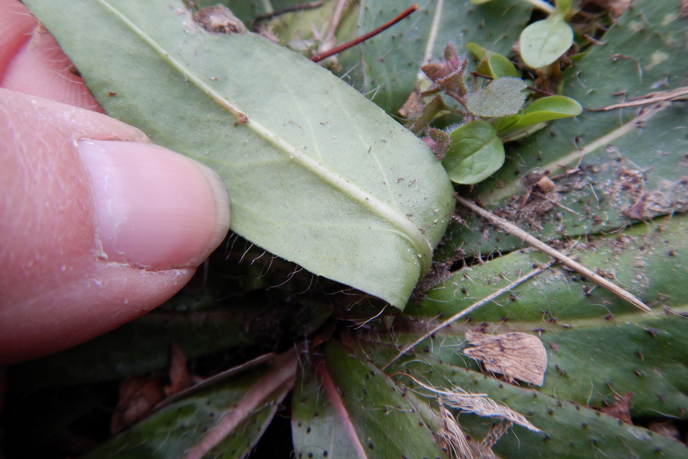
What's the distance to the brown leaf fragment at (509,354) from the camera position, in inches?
2 in.
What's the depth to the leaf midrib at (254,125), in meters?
0.05 m.
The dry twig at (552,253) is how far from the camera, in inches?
2 in.
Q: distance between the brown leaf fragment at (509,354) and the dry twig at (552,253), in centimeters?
1 cm.
